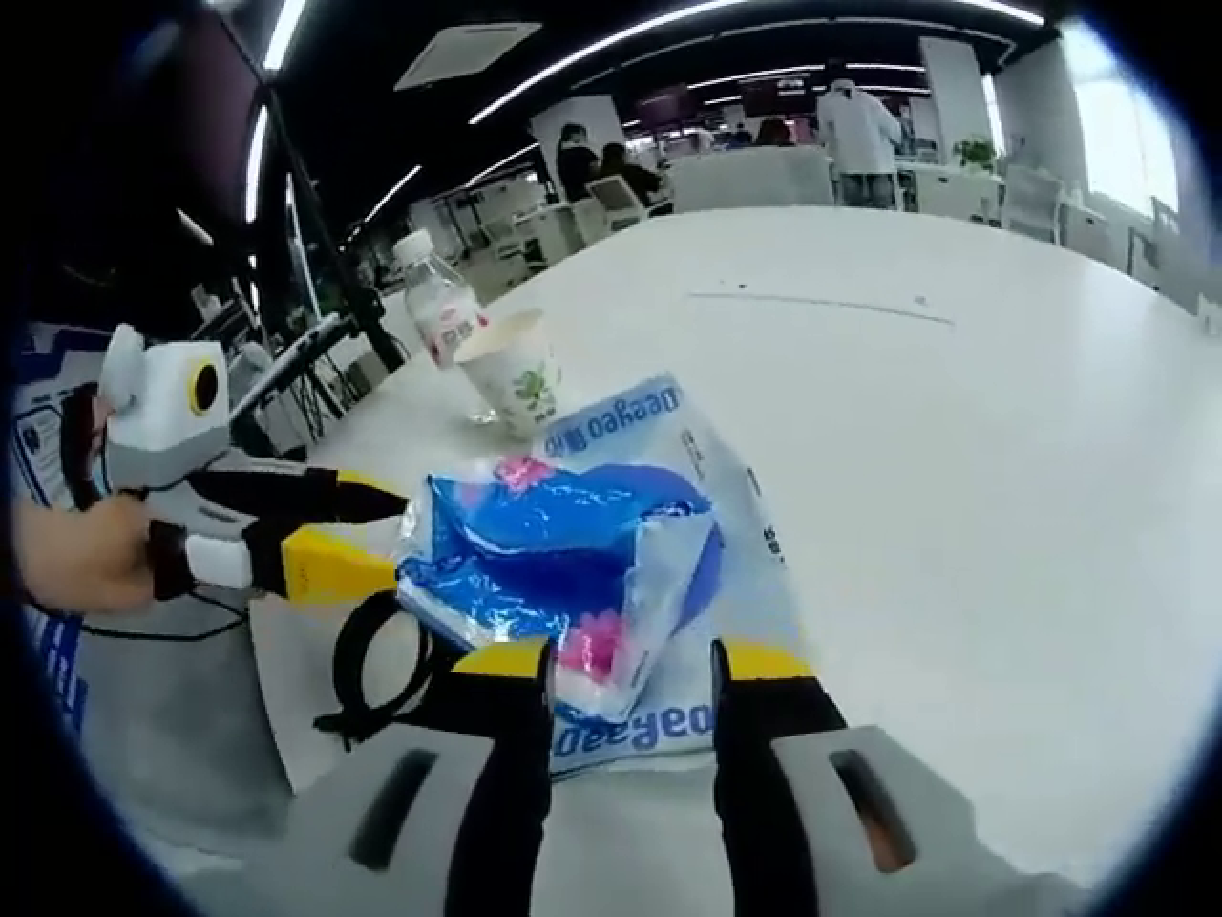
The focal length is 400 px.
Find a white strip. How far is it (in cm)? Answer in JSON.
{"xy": [524, 151], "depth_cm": 412.2}
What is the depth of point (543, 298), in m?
0.60
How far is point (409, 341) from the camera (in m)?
1.77
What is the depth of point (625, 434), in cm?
24.4
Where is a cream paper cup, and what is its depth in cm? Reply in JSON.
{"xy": [506, 358], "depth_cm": 24.4}
